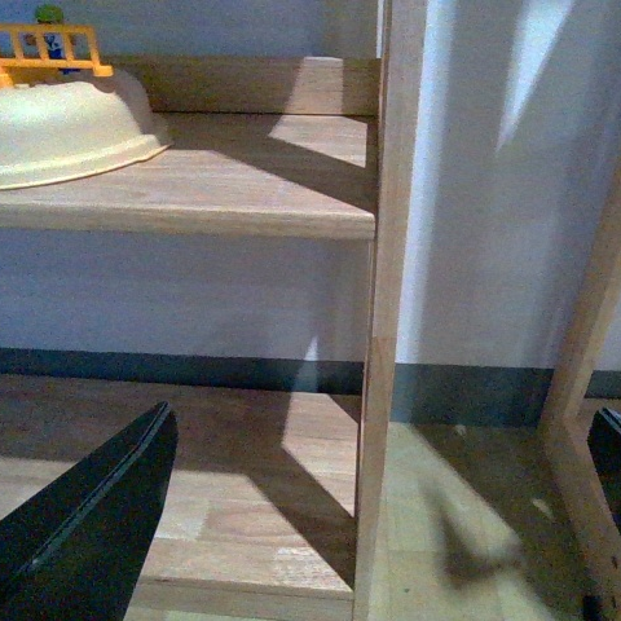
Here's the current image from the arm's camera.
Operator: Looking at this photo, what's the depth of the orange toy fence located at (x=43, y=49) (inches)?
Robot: 14.9 inches
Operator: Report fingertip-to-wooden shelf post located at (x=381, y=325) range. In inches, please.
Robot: 9.3 inches
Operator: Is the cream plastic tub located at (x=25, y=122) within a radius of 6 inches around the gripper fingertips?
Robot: No
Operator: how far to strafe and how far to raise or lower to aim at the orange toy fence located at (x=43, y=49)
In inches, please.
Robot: Left 8.8 inches, then up 2.0 inches
